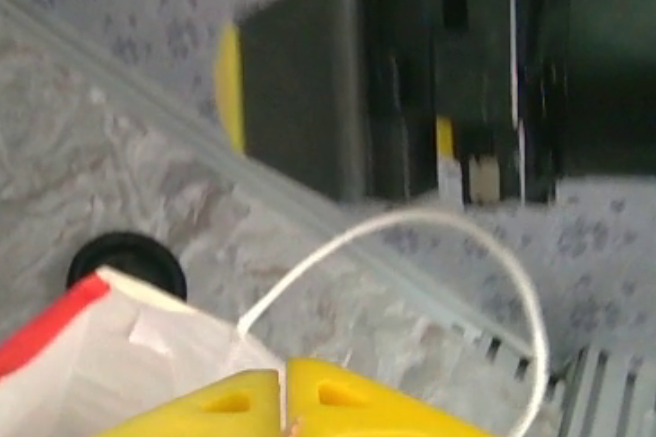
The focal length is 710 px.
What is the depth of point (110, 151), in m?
0.63
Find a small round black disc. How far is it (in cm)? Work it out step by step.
Pixel: (133, 254)
Edge pixels: (74, 256), (180, 268)
Span in the image = sqrt((180 - 74)**2 + (268 - 256)**2) = 107 px
Real span ~ 8.0 cm
Distance = focal length * real span / span in the image = 710 * 8.0 / 107 = 53.1 cm
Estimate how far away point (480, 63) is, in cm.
14.9
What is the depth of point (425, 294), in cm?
65.9
